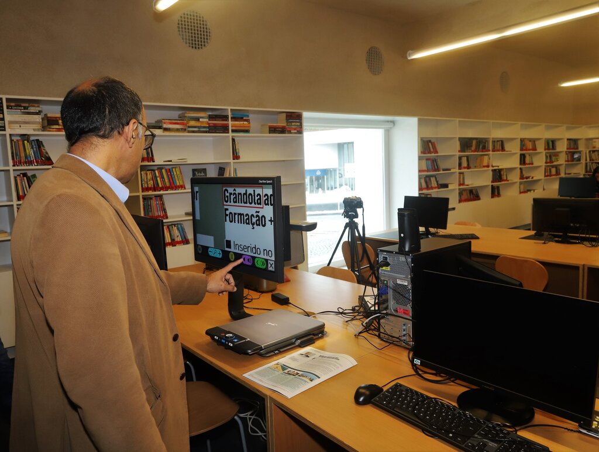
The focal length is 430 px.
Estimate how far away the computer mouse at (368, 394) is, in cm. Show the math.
Edges: (354, 391), (382, 391)
Actual size ~ 8.4 cm
Size in the image = 382 - 354 = 28 px
Depth = focal length * actual size / size in the image = 430 * 8.4 / 28 = 129.0 cm
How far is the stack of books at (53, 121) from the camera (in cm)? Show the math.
Edges: (41, 122), (62, 122)
Actual size ~ 17.8 cm
Size in the image = 62 - 41 = 21 px
Depth = focal length * actual size / size in the image = 430 * 17.8 / 21 = 364.5 cm
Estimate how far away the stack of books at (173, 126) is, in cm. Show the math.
Edges: (161, 125), (186, 126)
Actual size ~ 25.9 cm
Size in the image = sqrt((186 - 161)**2 + (126 - 125)**2) = 25 px
Depth = focal length * actual size / size in the image = 430 * 25.9 / 25 = 445.5 cm
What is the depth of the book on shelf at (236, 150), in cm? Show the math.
Edges: (234, 137), (237, 160)
Actual size ~ 25.4 cm
Size in the image = sqrt((237 - 234)**2 + (160 - 137)**2) = 23 px
Depth = focal length * actual size / size in the image = 430 * 25.4 / 23 = 474.9 cm
